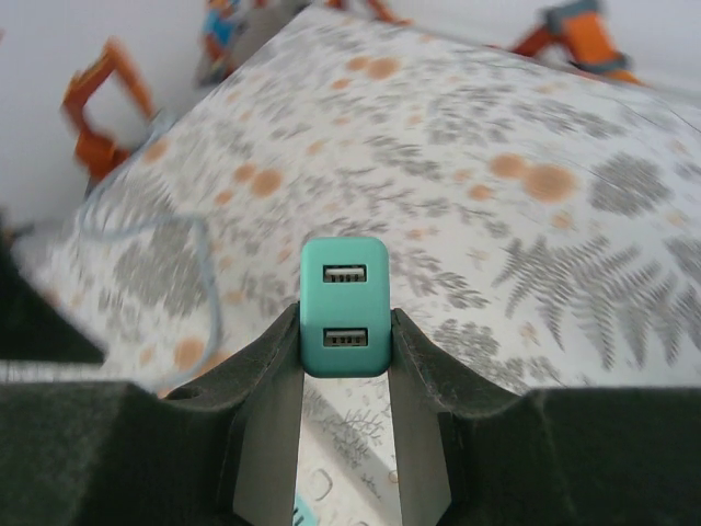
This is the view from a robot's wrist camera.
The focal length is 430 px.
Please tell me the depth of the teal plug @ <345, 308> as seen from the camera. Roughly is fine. 12 centimeters
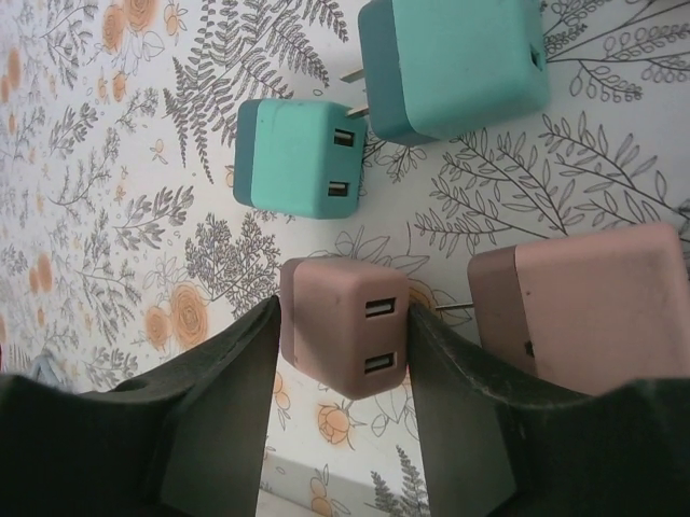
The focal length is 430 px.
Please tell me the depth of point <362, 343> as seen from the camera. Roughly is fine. 13 centimeters
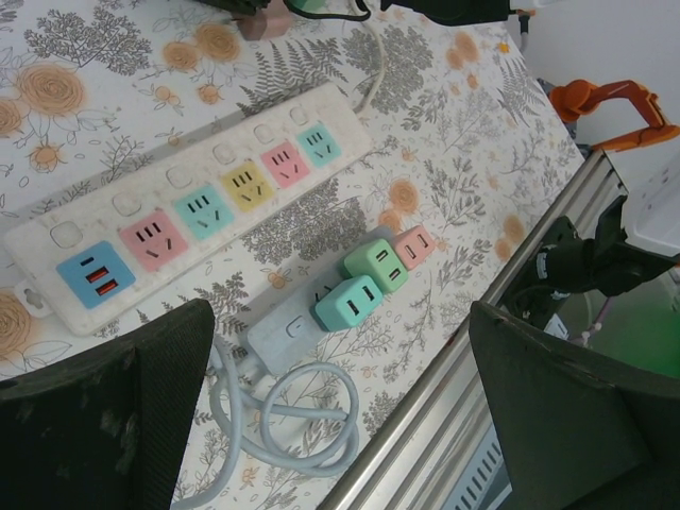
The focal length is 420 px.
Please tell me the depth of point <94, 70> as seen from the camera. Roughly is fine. 32 centimeters
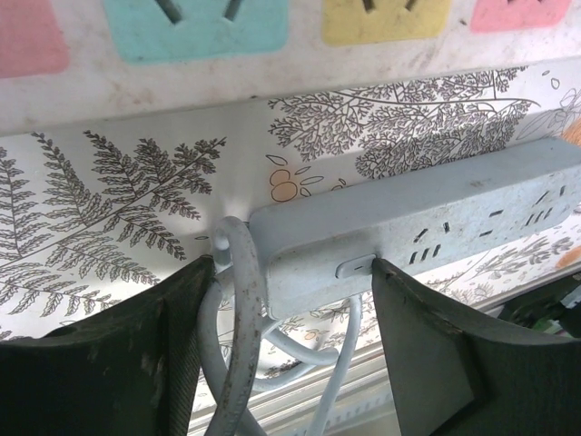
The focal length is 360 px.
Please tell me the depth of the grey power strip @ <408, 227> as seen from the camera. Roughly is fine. 14 centimeters
